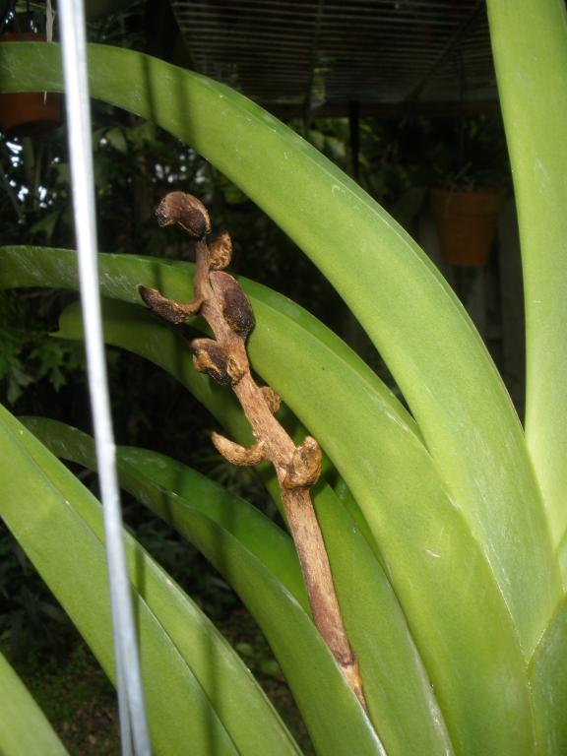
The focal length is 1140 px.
### How wide does the terracotta hanging pot at x=467, y=223 measure, in metres?
~0.12 metres

### The terracotta hanging pot at x=467, y=223 — depth, in metres?
~1.84 metres

